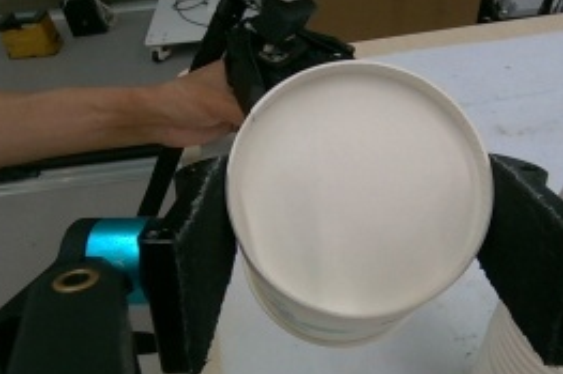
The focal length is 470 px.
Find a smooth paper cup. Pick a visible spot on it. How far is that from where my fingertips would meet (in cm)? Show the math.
Where the fingertips would meet: at (355, 242), depth ≈ 11.2 cm
Smooth paper cup: at (360, 176), depth ≈ 9.8 cm
Ahead = object depth - fingertip depth = 9.8 - 11.2 = -1.4 cm
Right of the fingertips ≈ 0.0 cm
Down from the fingertips ≈ -1.5 cm
Straight-line distance = √(ahead² + right² + down²) = √((-1.4)² + 0.0² + (-1.5)²) = 2.1 cm
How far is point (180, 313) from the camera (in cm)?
7.6
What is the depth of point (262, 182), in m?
0.098
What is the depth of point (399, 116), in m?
0.101
